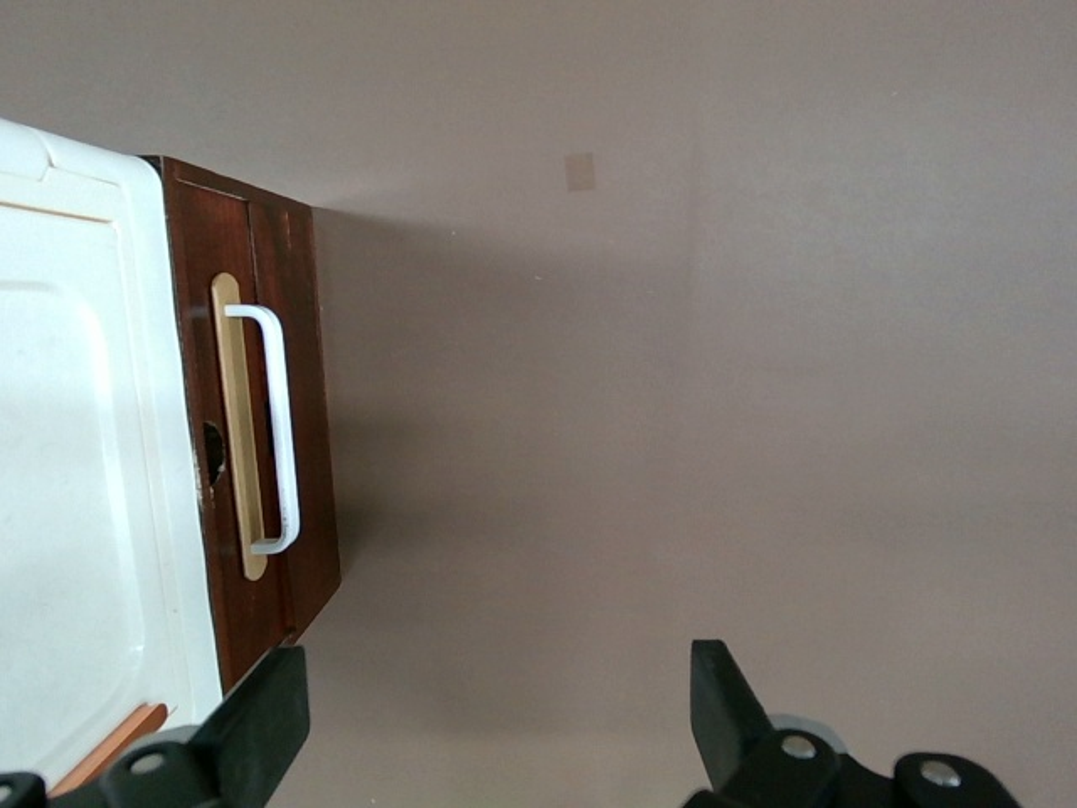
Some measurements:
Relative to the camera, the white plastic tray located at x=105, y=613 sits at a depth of 317 millimetres.
